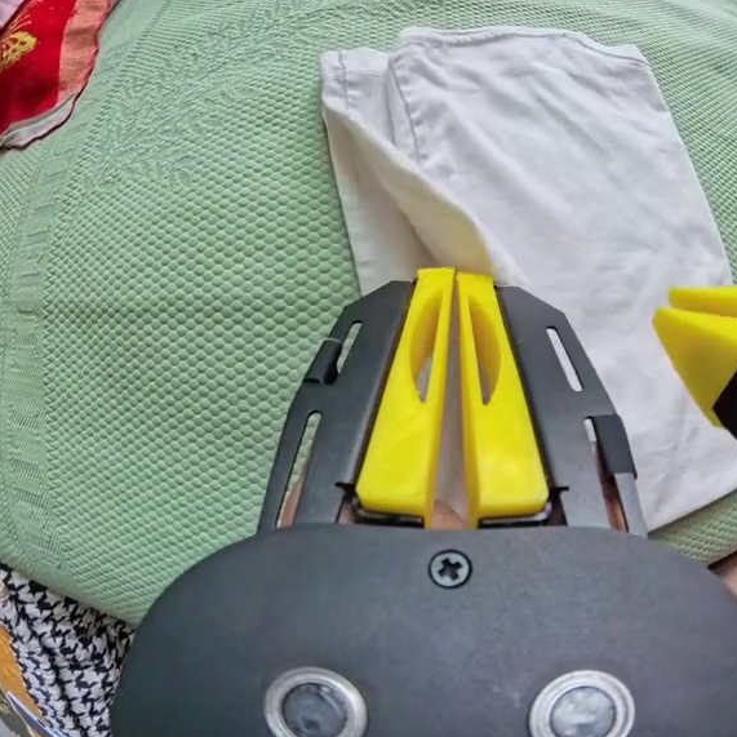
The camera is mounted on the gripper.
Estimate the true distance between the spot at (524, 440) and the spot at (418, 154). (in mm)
176 mm
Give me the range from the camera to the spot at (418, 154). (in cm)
18.2 cm
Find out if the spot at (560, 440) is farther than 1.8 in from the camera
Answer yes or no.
yes
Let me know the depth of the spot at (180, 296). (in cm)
20.3 cm
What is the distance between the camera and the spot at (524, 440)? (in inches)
2.8 in
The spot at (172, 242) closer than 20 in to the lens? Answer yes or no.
yes
